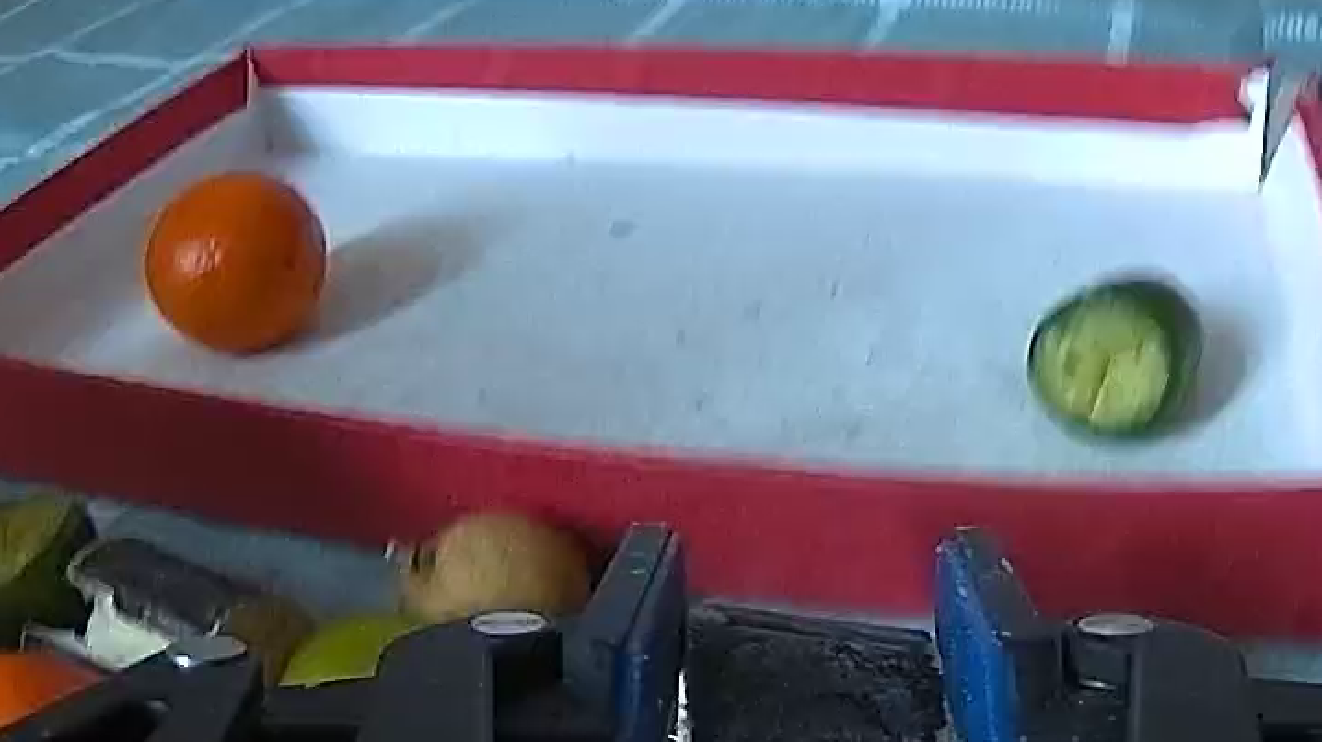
Query: In a left-to-right scan of the image, is the cut green cucumber stub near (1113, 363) met after or before the midpoint?
1. before 2. after
Result: 2.
Query: Is the cut green cucumber stub more or less of a hazard to an arm working on the right side of the view than to one on the left?
1. less 2. more
Result: 2.
Query: Of the two sideways gaps around the orange near (232, 255), is the gap to the left border the smaller one?
1. yes 2. no
Result: 1.
